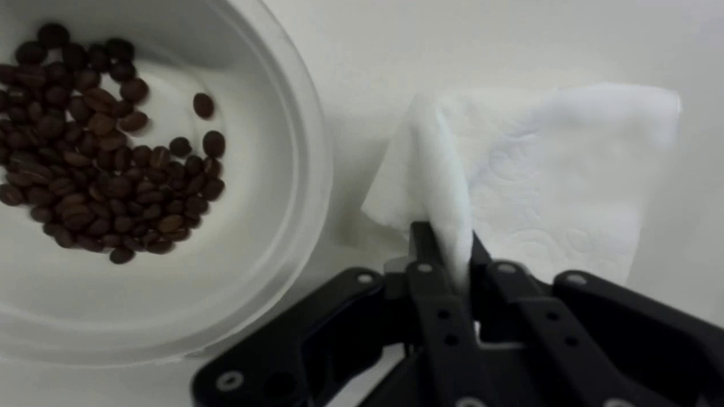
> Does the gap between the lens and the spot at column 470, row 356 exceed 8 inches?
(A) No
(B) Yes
(A)
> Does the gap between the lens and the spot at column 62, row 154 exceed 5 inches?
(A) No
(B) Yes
(B)
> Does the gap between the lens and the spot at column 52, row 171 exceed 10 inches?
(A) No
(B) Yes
(A)
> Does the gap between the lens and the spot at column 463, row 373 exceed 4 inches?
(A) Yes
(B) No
(B)
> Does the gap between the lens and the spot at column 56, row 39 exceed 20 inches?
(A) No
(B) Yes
(A)
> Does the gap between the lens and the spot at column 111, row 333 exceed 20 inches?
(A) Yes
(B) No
(B)
